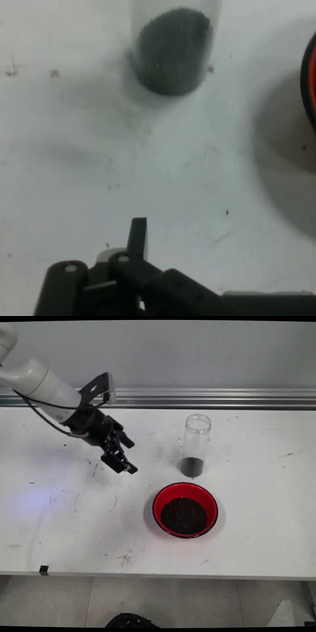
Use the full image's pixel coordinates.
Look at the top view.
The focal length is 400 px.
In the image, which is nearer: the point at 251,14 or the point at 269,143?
the point at 269,143

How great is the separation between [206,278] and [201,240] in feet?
0.09

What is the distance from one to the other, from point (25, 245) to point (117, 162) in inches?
3.49

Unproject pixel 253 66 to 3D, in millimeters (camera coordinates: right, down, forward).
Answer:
(83, -80, 345)

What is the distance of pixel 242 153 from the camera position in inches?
12.44

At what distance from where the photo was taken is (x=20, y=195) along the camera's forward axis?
30.1 centimetres

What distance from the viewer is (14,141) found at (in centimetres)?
31.6

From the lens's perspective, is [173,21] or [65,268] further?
[173,21]

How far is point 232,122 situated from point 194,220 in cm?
8.8

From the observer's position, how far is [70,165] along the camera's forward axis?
1.016 ft

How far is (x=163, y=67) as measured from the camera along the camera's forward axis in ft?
0.97

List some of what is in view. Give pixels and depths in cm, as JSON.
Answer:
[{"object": "tabletop", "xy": [56, 165], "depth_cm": 30.9}]

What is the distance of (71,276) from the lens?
11.8cm

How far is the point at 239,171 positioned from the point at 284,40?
0.438 ft

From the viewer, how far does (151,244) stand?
290 millimetres

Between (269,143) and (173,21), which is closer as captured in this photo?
(173,21)

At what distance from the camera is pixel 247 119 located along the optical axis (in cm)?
32.7

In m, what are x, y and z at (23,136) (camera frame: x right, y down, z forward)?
(-0.106, -0.017, 0.317)
